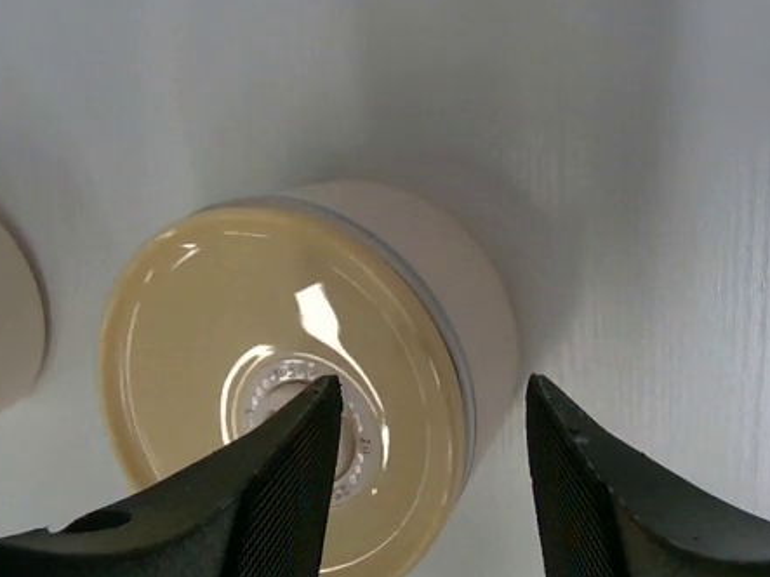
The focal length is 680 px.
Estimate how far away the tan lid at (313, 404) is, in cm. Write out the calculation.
Real span ≈ 11.1 cm
Edge pixels: (120, 280), (456, 496)
Span in pixels = √((456 - 120)² + (496 - 280)²) = 399 px
Depth = focal length × real span / span in pixels = 680 × 11.1 / 399 = 18.9 cm
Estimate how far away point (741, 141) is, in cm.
19.3
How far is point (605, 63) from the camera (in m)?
0.200
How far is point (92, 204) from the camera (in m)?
0.282
